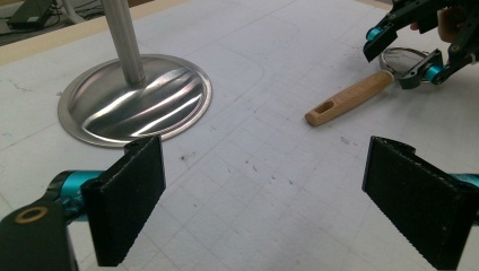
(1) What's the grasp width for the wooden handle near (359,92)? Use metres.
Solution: 0.019 metres.
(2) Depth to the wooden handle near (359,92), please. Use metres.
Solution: 0.250 metres.
